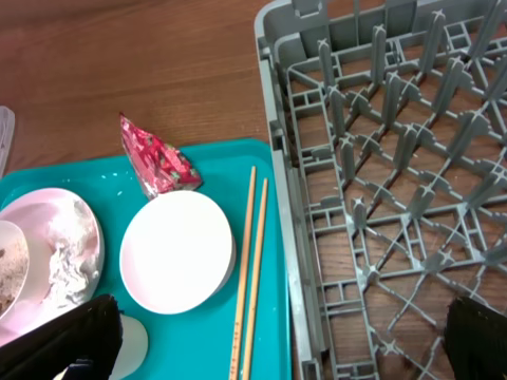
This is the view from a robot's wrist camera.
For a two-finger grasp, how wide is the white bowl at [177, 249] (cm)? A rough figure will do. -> 12
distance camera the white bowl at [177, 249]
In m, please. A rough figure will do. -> 0.37
